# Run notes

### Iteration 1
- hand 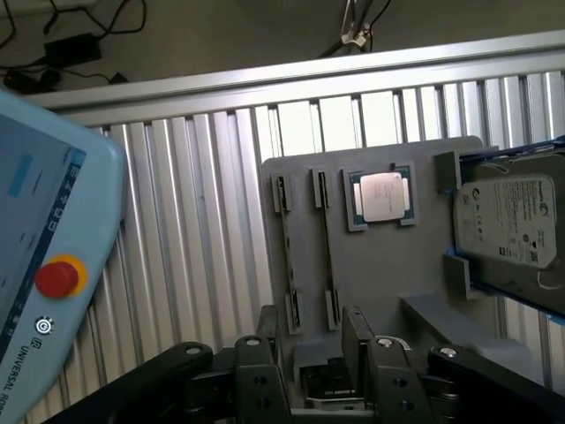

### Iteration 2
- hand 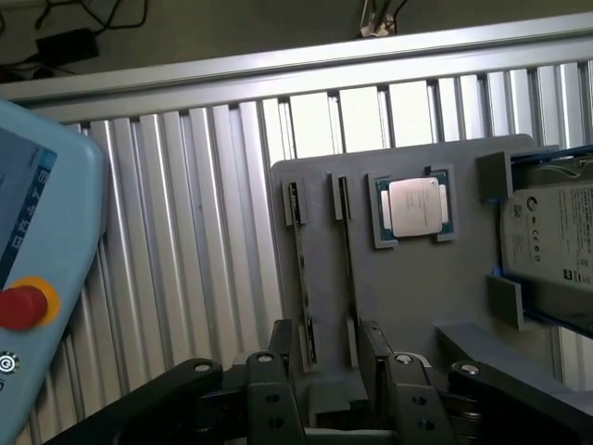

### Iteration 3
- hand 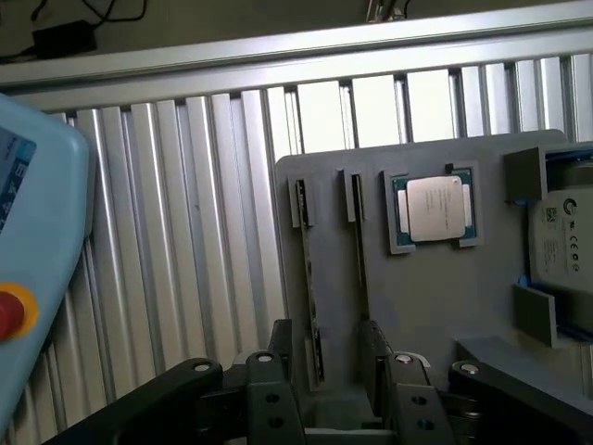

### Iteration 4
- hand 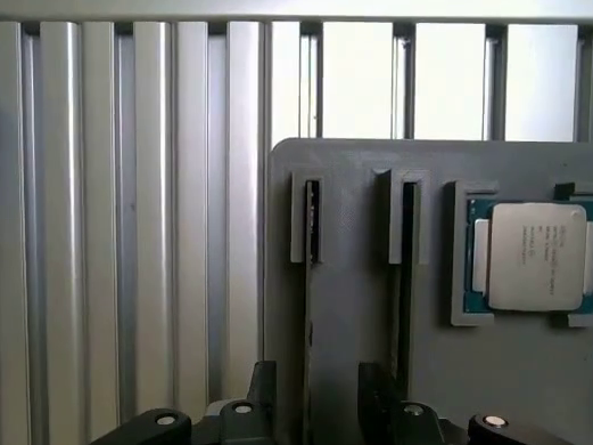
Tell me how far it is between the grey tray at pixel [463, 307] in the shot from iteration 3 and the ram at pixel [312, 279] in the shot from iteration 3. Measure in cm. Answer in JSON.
{"answer_cm": 11}
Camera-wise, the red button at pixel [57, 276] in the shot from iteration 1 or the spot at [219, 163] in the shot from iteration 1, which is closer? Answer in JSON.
{"answer": "red button at pixel [57, 276] in the shot from iteration 1"}
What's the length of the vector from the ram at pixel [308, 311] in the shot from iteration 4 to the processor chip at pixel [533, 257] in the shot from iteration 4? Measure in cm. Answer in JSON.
{"answer_cm": 9}
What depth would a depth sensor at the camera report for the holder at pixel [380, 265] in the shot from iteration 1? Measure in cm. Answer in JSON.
{"answer_cm": 33}
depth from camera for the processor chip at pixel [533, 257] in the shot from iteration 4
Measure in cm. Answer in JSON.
{"answer_cm": 18}
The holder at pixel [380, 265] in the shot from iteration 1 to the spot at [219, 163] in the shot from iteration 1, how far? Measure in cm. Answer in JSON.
{"answer_cm": 18}
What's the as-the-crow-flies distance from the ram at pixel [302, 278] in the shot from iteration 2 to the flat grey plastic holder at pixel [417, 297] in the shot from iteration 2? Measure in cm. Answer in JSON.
{"answer_cm": 9}
